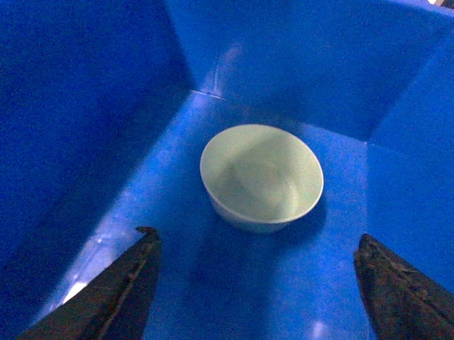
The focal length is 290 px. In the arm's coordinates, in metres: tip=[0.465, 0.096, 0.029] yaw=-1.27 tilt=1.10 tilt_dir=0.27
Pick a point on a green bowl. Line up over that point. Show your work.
Green bowl: pixel (262, 177)
Spot straight below the gripper: (230, 306)
Gap right in the image ≈ 0.034 m
Gap up in the image ≈ 0.136 m
Image right, in the arm's axes = (cos(yaw), sin(yaw)) = (cos(-1.27), sin(-1.27)) = (0.296, -0.955)
Image up, in the arm's axes = (-sin(yaw), cos(yaw)) = (0.955, 0.296)
Move = gap right × image right + gap up × image up = 0.034 × (0.296, -0.955) + 0.136 × (0.955, 0.296) = (0.140, 0.008) m
Goal = tip + move = (0.465, 0.096) + (0.140, 0.008) = (0.605, 0.104) m
Distance to move = √(0.140² + 0.008²) = 0.140 m
Lined up before the move (within 0.02 m)? 0.140 ≥ 0.02, so no
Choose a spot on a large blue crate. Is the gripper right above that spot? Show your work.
Large blue crate: pixel (85, 107)
Spot straight below the gripper: (230, 306)
Gap right in the image ≈ -0.147 m
Gap up in the image ≈ 0.165 m
Image right, in the arm's axes = (cos(yaw), sin(yaw)) = (cos(-1.27), sin(-1.27)) = (0.296, -0.955)
Image up, in the arm's axes = (-sin(yaw), cos(yaw)) = (0.955, 0.296)
Move = gap right × image right + gap up × image up = -0.147 × (0.296, -0.955) + 0.165 × (0.955, 0.296) = (0.114, 0.189) m
Goal = tip + move = (0.465, 0.096) + (0.114, 0.189) = (0.579, 0.285) m
Distance to move = √(0.114² + 0.189²) = 0.221 m
Lined up (within 0.02 m)? 0.221 ≥ 0.02, so no
